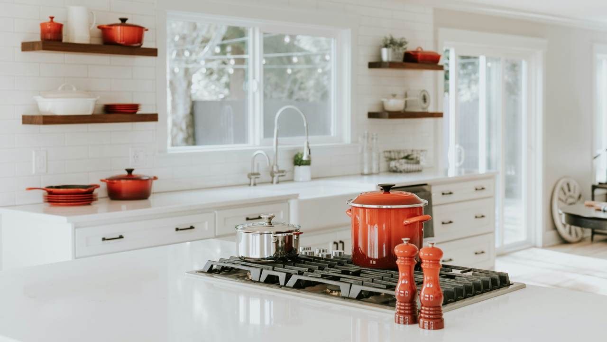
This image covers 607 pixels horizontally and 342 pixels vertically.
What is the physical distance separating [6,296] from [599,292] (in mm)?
5024

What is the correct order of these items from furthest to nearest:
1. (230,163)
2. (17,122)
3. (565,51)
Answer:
(565,51) → (230,163) → (17,122)

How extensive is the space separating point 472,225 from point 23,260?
353cm

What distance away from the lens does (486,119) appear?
7164 millimetres

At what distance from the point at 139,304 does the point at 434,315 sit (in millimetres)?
710

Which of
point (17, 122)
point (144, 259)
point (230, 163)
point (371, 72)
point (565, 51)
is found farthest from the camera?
point (565, 51)

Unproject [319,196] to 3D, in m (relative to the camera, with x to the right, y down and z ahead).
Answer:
(0.10, 0.16, 4.46)

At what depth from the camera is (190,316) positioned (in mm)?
1581

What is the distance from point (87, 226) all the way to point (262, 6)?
2248 millimetres

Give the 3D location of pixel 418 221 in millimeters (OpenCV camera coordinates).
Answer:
(304, 134, 1869)

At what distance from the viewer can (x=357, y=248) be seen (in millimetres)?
1945

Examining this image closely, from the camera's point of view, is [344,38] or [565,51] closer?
[344,38]

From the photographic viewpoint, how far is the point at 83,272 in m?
2.07

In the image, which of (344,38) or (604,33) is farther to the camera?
(604,33)

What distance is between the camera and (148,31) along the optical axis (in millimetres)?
4398

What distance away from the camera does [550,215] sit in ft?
25.9

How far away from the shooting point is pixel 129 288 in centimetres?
187

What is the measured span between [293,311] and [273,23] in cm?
380

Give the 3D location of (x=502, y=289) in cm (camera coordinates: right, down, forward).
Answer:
(51, 30, 181)

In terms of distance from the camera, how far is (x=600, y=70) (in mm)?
8711

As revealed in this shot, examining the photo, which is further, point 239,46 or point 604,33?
point 604,33

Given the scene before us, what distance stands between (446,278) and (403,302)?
336 mm

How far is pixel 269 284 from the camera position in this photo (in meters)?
1.83
